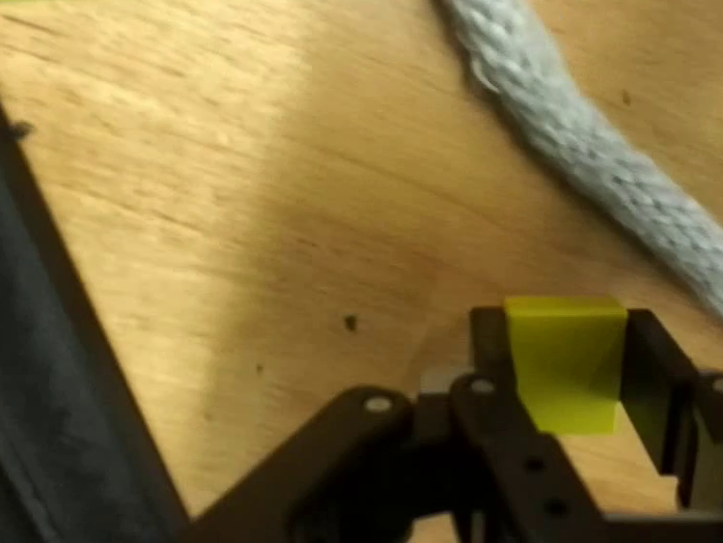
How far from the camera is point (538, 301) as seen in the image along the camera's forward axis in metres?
0.165

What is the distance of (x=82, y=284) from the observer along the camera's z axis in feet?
0.603

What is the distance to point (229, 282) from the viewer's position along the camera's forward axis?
0.189 meters

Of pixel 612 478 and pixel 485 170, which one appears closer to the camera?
pixel 485 170

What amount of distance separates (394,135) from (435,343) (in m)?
0.060

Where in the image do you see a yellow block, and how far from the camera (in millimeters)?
(567,371), 162 millimeters

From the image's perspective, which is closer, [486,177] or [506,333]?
[506,333]

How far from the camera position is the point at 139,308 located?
19.0 cm

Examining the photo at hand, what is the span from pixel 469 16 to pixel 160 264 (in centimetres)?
9.7

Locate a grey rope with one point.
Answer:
(590, 134)

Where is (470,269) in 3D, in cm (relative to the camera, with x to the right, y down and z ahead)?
(3.0, -0.1, 19.2)

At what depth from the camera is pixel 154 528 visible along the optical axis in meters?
0.198

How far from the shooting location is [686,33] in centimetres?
17.4

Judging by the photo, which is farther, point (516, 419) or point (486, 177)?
point (486, 177)

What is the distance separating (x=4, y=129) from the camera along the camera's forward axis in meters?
0.167

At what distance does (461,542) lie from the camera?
0.389ft

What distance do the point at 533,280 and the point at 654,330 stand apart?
0.050 metres

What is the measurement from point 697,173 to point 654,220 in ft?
0.081

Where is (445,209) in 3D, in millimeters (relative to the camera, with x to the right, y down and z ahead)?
(22, -17, 186)
